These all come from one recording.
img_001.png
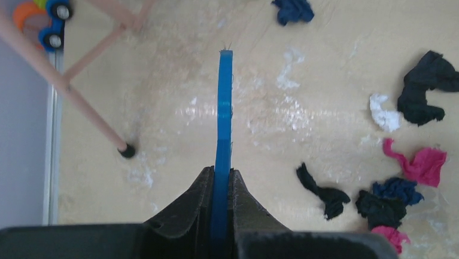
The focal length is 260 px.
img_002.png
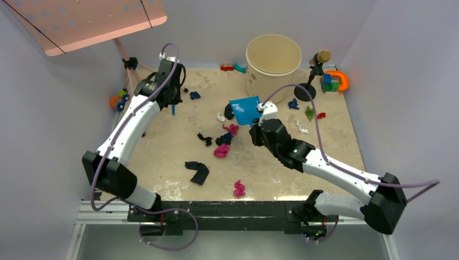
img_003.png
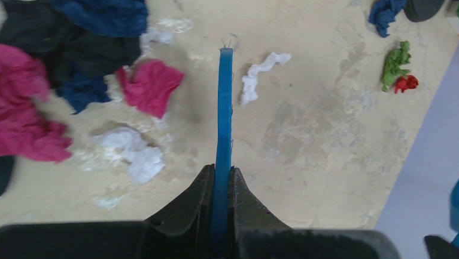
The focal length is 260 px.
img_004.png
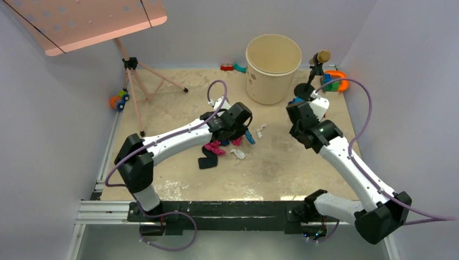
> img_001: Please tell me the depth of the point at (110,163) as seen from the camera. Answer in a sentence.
The point at (110,163) sits about 40.7 centimetres away.
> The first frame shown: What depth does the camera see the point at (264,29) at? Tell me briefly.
36.0 centimetres from the camera.
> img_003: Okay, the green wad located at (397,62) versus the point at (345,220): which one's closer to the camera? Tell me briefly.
the green wad located at (397,62)
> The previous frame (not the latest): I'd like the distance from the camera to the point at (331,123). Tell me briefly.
38.4 centimetres or so.
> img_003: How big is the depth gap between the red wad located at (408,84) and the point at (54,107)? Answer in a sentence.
It's 21.4 centimetres deeper.
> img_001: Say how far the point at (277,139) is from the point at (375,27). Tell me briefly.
Best guess: 20.1 centimetres.
